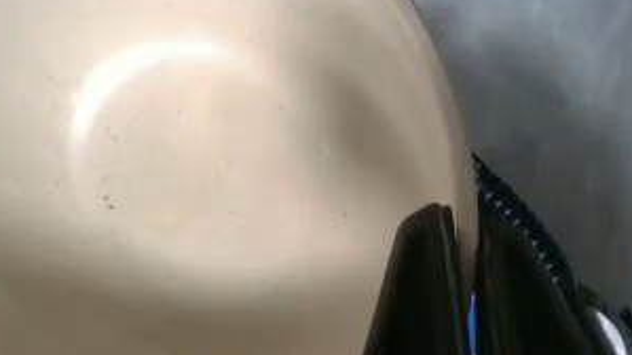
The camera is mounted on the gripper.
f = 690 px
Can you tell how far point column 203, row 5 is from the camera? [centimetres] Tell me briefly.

Depth: 18.1 cm.

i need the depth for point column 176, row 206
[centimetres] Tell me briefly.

Close to 19.9 cm.

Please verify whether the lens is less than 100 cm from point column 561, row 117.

yes

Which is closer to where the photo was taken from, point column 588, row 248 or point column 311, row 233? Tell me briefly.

Point column 311, row 233 is closer to the camera.

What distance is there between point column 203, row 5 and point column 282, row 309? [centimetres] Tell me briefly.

Best guess: 7.9 cm.

